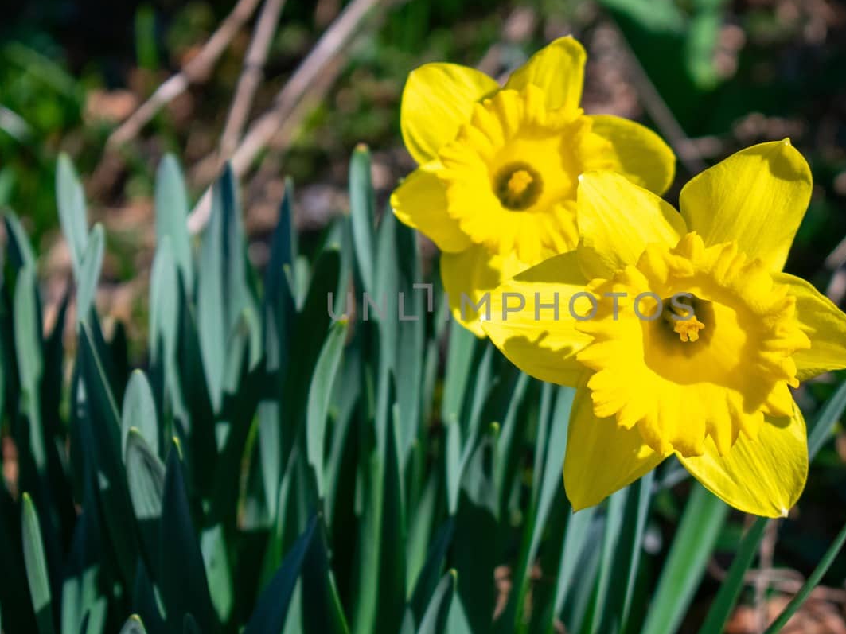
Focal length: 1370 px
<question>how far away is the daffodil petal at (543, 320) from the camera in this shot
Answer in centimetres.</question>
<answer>32.3</answer>
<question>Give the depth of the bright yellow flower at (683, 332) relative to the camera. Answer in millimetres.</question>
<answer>349</answer>
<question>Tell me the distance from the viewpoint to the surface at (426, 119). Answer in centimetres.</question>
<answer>36.4</answer>
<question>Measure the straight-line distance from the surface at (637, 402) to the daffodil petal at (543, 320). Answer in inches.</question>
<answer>1.2</answer>
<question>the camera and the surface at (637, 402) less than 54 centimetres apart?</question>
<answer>Yep</answer>
